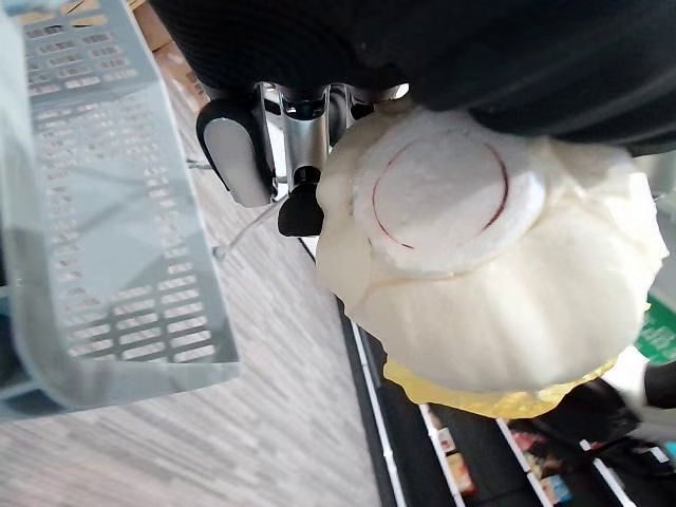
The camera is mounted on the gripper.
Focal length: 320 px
Checking: how far is the point at (442, 313) from my camera right now?
2.6 inches.
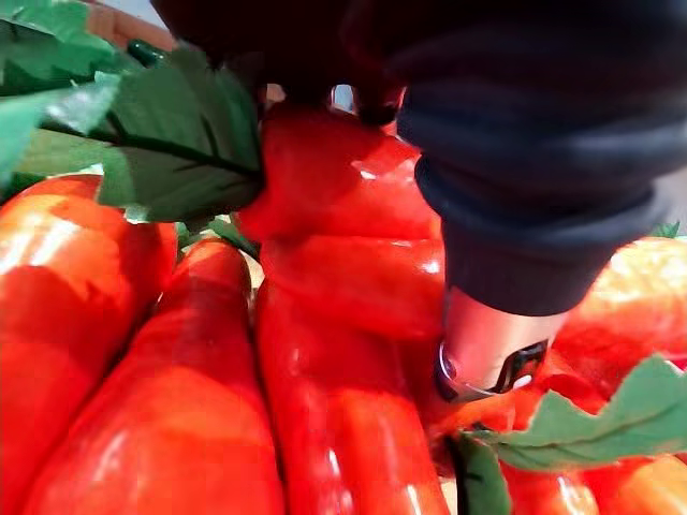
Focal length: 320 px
Checking: how far is the point at (564, 151) from my camera right now?
1.8 inches.
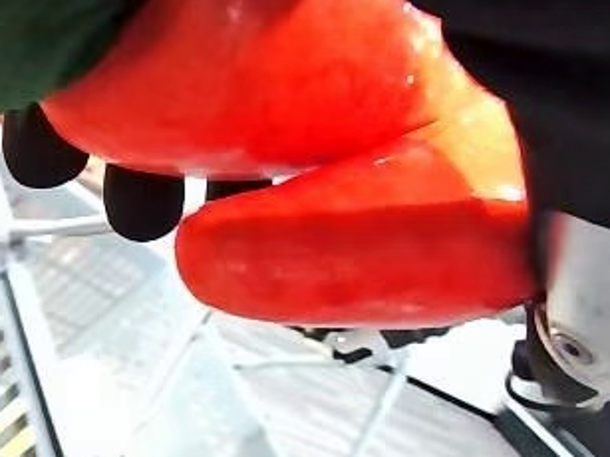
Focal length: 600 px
Checking: how far is the point at (589, 376) from my camera right now?
4.8 inches.
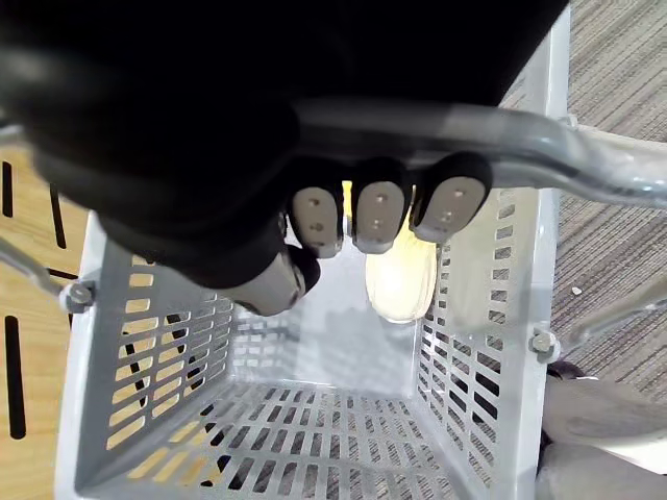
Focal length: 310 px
Checking: how far is the point at (277, 368) from my camera right now?
14.0 inches.
